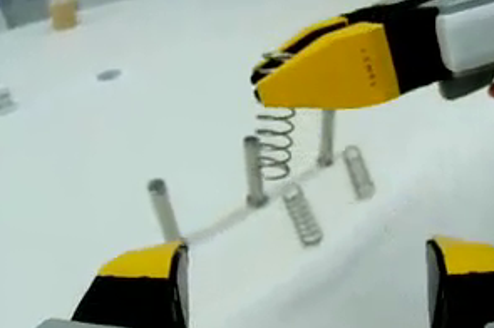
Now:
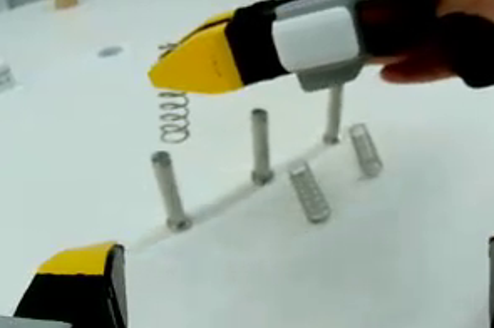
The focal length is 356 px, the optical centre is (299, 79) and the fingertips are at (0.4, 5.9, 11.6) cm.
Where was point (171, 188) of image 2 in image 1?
[167, 214]
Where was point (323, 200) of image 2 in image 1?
[316, 223]
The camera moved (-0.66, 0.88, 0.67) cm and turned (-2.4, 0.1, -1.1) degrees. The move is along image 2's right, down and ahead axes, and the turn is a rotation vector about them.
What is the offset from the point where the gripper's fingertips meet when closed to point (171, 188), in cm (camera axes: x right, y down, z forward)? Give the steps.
Match in image 1: (167, 214)
Lens distortion: too large to triangulate
Depth ≈ 19.3 cm
Right of the camera ≈ -7.5 cm
Down from the camera ≈ 6.4 cm
From the fingertips = (right, down, depth) - fingertips = (-7.5, 6.4, 19.3) - (0.4, 5.9, 11.6) = (-7.9, 0.5, 7.7) cm
Is that point where the fingertips would close? no
